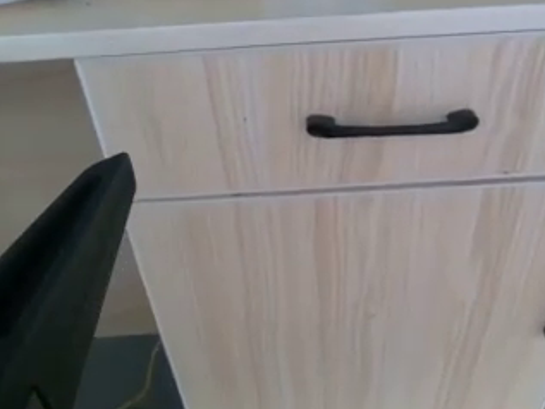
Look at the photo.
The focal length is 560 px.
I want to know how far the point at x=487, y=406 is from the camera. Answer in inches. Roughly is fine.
The camera is 29 inches from the point at x=487, y=406.
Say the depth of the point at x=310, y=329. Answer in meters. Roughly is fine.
About 0.61 meters from the camera.
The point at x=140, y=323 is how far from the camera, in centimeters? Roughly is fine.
About 130 centimeters from the camera.
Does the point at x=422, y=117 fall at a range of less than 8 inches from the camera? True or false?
False.
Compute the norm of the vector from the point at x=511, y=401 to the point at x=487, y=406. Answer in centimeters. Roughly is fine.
roughly 3 centimeters
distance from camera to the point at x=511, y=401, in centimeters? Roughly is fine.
74 centimeters from the camera.
